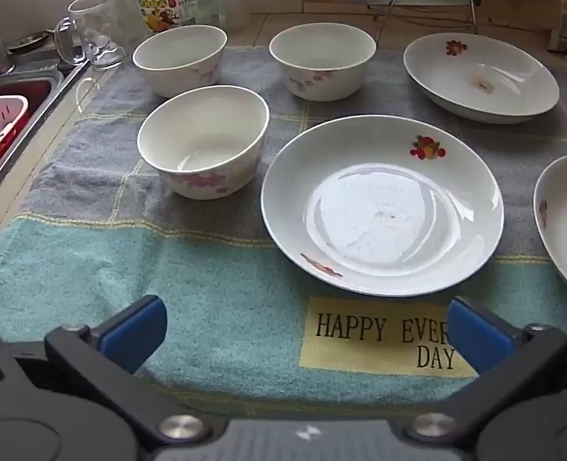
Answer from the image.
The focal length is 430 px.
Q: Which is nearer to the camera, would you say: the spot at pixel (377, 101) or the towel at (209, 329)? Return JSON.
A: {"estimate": "towel at (209, 329)"}
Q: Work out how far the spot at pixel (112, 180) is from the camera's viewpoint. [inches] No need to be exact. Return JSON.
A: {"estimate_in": 14}
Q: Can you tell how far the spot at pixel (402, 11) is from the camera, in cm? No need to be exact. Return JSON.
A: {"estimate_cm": 54}
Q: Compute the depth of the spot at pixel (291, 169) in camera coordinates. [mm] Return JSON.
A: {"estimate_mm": 335}
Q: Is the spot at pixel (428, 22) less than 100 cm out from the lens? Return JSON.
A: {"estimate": true}
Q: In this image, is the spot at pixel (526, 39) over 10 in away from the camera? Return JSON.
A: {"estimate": true}
